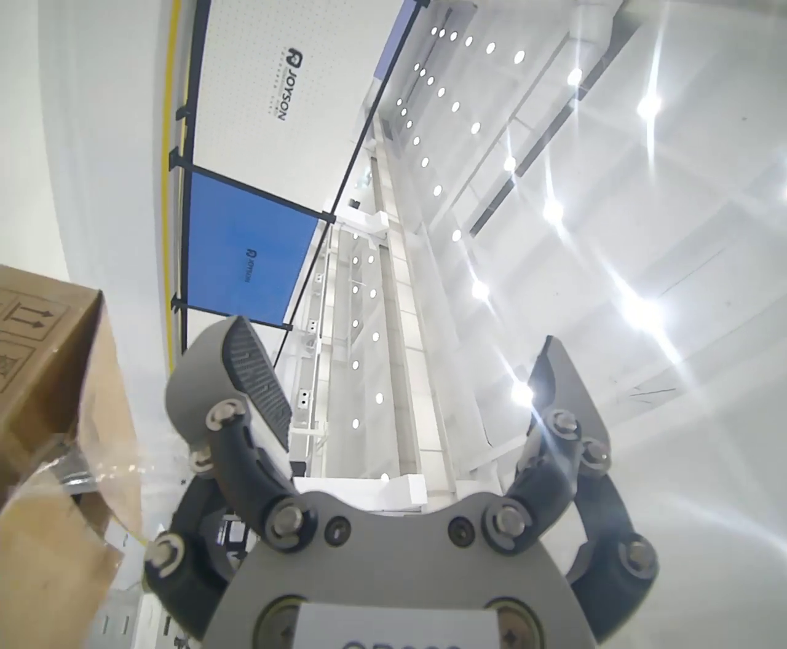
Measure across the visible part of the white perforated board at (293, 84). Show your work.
True size ≈ 94.6 cm
Endpoints: (203, 55), (361, 106)
Apparent size = sqrt((361 - 203)^2 + (106 - 55)^2) = 166 px
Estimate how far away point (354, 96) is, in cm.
182.6
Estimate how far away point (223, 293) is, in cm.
280.6
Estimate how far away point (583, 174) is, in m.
4.512
